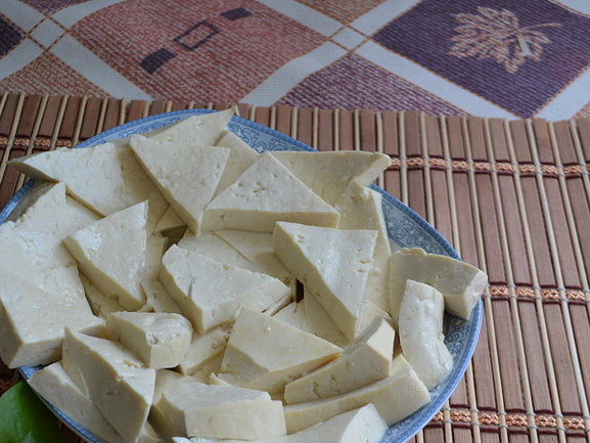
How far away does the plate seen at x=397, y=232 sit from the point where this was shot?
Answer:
Around 0.513 metres
